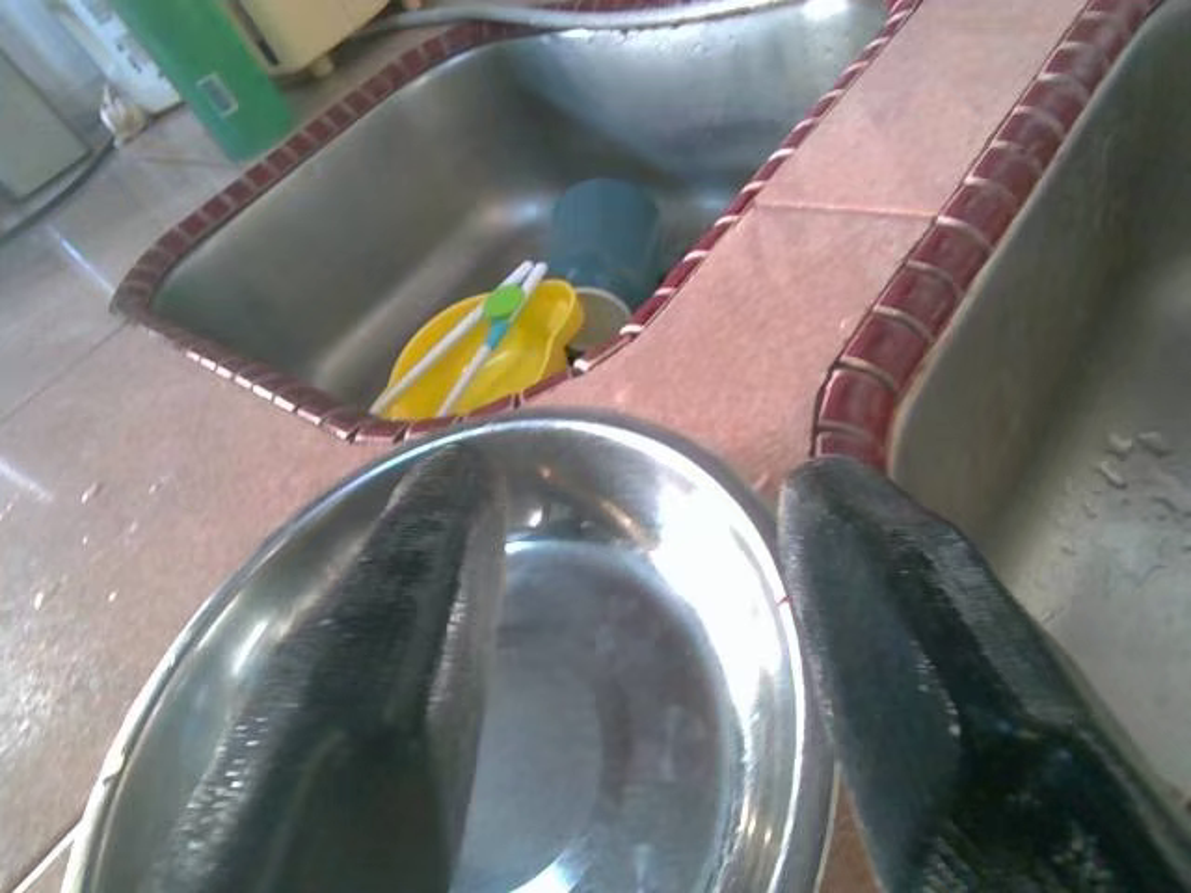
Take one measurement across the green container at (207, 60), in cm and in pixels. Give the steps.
Actual size ≈ 5.6 cm
Endpoints: (175, 86), (240, 36)
Size in the image = sqrt((240 - 175)^2 + (86 - 36)^2) = 82 px
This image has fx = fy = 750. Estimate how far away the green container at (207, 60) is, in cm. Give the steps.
Depth = focal length * actual size / size in the image = 750 * 5.6 / 82 = 51.2 cm
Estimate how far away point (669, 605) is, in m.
0.15
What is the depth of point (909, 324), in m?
0.19
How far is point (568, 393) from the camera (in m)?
0.22
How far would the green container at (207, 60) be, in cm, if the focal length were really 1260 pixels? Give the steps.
Depth = focal length * actual size / size in the image = 1260 * 5.6 / 82 = 86.0 cm
